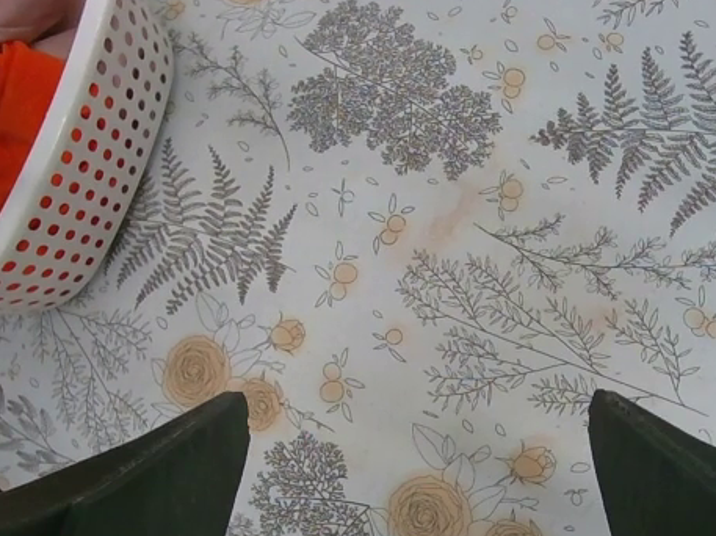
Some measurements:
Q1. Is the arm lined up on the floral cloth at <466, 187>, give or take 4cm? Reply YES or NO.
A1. NO

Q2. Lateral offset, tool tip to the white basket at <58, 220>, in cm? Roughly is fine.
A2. Measured sideways from the fingers, the position of the white basket at <58, 220> is 18cm to the left.

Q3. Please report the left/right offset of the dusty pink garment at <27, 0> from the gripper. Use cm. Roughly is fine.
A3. The TCP must translate sideways to align with the dusty pink garment at <27, 0>, by 20cm to the left.

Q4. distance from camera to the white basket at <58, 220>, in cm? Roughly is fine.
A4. The depth of the white basket at <58, 220> is 30cm.

